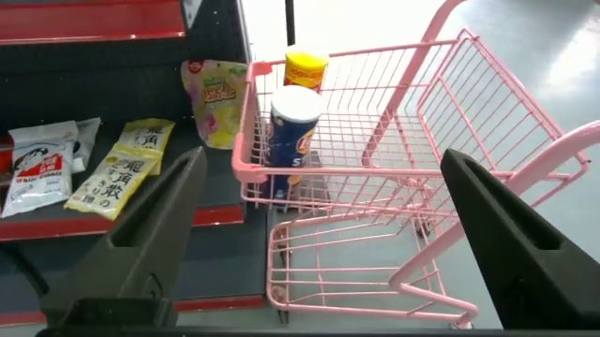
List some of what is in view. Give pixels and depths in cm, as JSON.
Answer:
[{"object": "pale yellow-green bag", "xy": [215, 103], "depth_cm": 69.9}]

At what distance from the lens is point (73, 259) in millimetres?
992

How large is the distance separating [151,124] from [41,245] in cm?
63.8

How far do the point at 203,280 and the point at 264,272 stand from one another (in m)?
0.187

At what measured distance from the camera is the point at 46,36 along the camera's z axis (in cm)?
34.0

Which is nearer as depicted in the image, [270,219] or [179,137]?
[179,137]

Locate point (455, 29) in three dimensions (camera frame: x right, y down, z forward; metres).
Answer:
(1.185, -1.050, 2.303)

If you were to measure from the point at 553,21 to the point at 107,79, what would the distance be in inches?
120.08

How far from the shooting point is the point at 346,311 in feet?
2.944

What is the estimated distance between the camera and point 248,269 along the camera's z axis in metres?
0.963

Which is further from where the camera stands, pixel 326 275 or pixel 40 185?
pixel 326 275

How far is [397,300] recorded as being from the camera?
100.5 cm

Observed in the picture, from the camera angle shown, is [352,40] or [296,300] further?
[352,40]

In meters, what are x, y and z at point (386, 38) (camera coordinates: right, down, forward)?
(0.647, -0.944, 2.226)

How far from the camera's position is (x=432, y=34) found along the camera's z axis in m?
0.634

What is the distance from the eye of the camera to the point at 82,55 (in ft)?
2.246

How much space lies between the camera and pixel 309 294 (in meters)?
1.011

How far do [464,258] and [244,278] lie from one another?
78.5 centimetres
